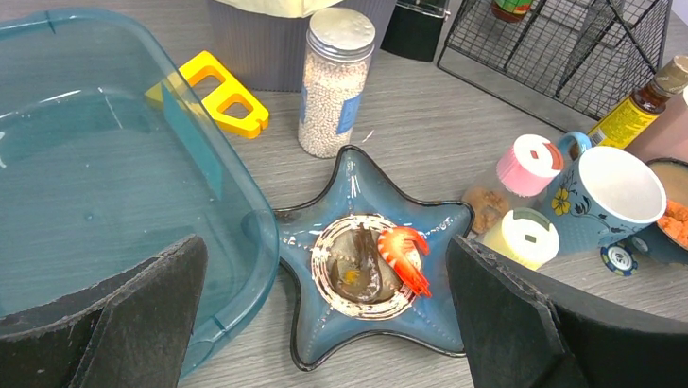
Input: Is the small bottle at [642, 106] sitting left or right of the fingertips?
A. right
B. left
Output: A
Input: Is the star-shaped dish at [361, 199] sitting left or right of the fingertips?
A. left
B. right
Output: B
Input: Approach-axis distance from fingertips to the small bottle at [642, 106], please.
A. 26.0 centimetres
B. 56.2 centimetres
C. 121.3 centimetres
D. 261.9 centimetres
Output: A
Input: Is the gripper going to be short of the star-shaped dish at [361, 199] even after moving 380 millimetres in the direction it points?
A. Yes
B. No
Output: B
